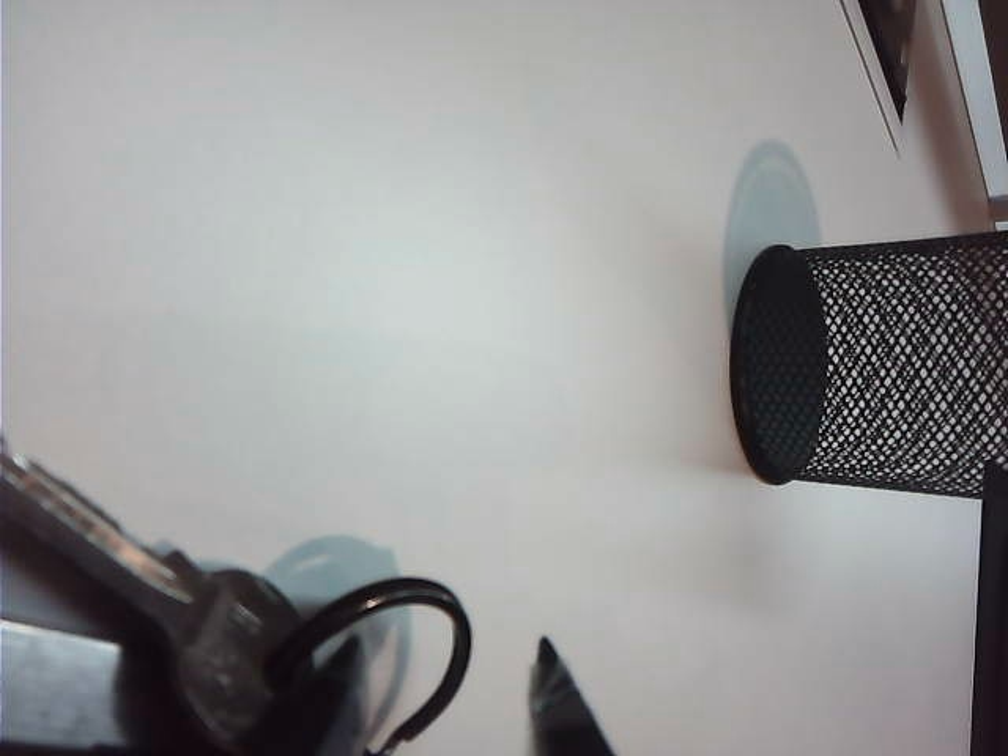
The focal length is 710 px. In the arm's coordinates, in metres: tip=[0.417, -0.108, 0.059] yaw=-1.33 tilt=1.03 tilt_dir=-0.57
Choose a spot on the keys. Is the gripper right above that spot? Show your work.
Keys: at (199, 654)
Spot straight below the gripper: (359, 642)
Offset right in the image ≈ -0.021 m
Offset up in the image ≈ 0.001 m
Image right, in the arm's axes = (cos(yaw), sin(yaw)) = (cos(-1.33), sin(-1.33)) = (0.238, -0.971)
Image up, in the arm's axes = (-sin(yaw), cos(yaw)) = (0.971, 0.238)
Move = offset right * image right + offset up * image up = -0.021 * (0.238, -0.971) + 0.001 * (0.971, 0.238) = (-0.004, 0.021) m
Target = tip + move = (0.417, -0.108) + (-0.004, 0.021) = (0.413, -0.087) m
Length of the move = sqrt((-0.004)^2 + 0.021^2) = 0.021 m
Lined up (within 0.02 m)? 0.021 >= 0.02, so no
